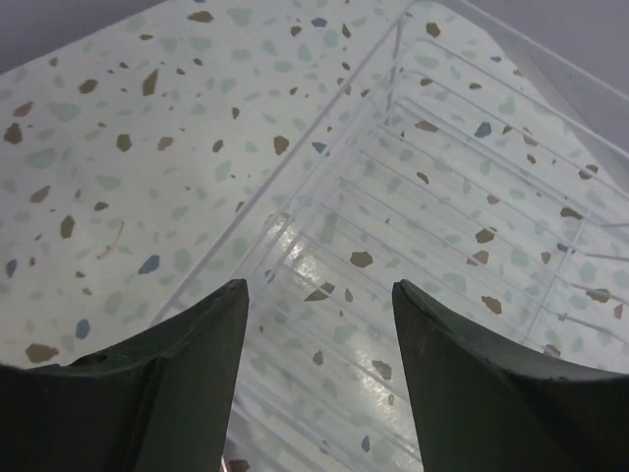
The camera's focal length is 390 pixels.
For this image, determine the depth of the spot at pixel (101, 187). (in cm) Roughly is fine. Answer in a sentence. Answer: The estimated depth of the spot at pixel (101, 187) from the camera is 35 centimetres.
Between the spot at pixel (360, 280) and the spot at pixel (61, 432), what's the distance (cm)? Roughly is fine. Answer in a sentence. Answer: From the spot at pixel (360, 280) to the spot at pixel (61, 432) it is 28 centimetres.
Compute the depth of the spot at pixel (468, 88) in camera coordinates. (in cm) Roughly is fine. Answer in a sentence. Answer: From the viewpoint of this photo, the spot at pixel (468, 88) is 38 centimetres away.
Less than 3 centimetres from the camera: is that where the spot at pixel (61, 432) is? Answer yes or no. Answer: no
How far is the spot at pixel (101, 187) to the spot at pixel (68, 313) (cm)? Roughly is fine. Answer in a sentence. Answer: distance from the spot at pixel (101, 187) to the spot at pixel (68, 313) is roughly 11 centimetres
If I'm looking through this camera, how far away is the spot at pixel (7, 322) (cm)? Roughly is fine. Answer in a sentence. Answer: The range from the camera to the spot at pixel (7, 322) is 32 centimetres.
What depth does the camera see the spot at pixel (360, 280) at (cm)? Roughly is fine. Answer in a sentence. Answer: Along the camera's viewing axis, the spot at pixel (360, 280) is 33 centimetres out.
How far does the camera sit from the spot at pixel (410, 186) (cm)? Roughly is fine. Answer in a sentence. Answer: The spot at pixel (410, 186) has a depth from the camera of 35 centimetres.
